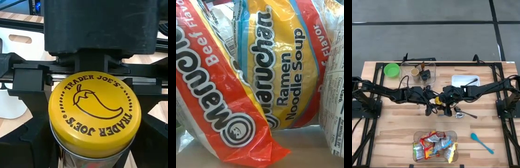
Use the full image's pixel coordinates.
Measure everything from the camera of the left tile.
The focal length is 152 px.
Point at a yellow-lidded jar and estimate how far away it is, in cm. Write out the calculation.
Location: (94, 114)
Opposite edges: (49, 114), (141, 114)
Span in the image = 141 - 49 = 92 px
Actual span: about 4.5 cm
Distance from the camera = focal length * actual span / span in the image = 152 * 4.5 / 92 = 7.4 cm
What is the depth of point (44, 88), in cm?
11.3
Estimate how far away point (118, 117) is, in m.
0.07
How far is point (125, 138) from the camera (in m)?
0.07
